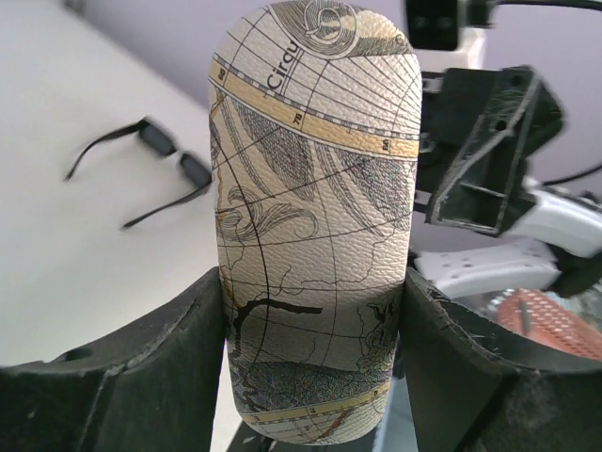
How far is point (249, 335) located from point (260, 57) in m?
0.082

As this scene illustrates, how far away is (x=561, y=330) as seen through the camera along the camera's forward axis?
2.498 ft

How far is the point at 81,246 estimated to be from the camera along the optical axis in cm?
47.9

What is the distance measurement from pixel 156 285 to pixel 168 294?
0.018 m

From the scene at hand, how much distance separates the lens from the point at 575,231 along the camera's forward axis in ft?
1.499

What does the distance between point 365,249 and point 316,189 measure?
0.90 inches

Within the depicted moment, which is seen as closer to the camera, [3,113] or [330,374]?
[330,374]

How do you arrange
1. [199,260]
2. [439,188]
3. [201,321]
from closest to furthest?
[201,321], [439,188], [199,260]

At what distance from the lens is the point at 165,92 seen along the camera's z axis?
76.2cm

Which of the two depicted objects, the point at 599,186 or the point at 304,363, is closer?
the point at 304,363

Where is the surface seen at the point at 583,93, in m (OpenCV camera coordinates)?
(0.458, -0.214, 0.634)

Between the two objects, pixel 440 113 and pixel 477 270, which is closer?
pixel 440 113

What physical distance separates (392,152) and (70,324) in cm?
41.7

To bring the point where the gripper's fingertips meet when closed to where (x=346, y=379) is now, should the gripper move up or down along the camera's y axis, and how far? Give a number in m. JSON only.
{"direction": "down", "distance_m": 0.033}

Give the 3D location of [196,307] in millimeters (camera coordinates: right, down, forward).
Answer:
(-27, 21, 106)

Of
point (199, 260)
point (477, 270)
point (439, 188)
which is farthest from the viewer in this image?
point (199, 260)

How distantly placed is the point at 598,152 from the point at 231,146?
2.570 feet

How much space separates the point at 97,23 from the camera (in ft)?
2.714

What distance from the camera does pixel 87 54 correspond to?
0.724 metres

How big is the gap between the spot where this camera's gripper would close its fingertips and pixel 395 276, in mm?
35

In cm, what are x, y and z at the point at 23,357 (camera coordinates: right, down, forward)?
(-25.3, 12.0, 37.7)

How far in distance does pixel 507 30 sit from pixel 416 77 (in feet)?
2.119

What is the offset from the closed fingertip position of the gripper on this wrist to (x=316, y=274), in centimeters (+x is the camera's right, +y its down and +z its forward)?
(0.0, -0.4, -3.0)

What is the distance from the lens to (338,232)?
116 millimetres

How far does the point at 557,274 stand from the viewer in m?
0.522

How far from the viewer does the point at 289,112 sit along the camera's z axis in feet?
0.348

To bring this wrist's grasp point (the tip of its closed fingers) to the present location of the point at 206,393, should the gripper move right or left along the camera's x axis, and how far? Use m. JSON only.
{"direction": "left", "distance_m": 0.030}
